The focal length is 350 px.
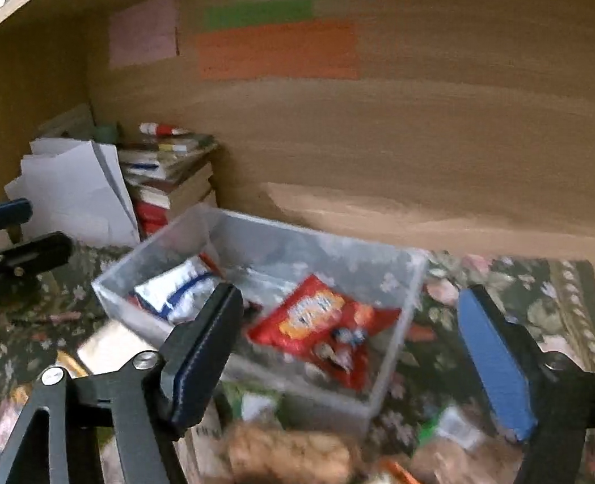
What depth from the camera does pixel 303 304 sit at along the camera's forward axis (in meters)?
0.315

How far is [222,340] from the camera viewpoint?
0.318ft

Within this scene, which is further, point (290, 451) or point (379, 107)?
point (379, 107)

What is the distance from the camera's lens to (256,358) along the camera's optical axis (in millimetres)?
290

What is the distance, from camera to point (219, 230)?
39.2 cm

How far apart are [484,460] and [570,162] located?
30.4 cm

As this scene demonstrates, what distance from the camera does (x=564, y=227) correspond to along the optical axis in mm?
318

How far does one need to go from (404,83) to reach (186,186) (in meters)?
0.280

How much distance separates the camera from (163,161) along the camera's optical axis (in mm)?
372

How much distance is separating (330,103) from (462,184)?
17.0cm

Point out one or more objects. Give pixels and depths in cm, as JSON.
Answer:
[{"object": "biscuit roll", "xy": [291, 454], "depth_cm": 18.0}, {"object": "white-and-blue packet", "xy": [177, 289], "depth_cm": 30.2}, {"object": "red packet", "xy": [325, 326], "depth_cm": 28.3}]

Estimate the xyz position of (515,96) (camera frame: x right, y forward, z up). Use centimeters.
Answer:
(20.9, 27.1, 14.0)

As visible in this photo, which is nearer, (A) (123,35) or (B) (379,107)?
(B) (379,107)

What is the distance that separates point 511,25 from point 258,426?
386 mm

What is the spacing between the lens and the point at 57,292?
0.384 metres

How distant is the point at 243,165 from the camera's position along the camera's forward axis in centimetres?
44.8

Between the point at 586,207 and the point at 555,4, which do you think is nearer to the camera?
the point at 555,4

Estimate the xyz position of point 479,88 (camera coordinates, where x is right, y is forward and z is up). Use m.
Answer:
(0.175, 0.283, 0.148)
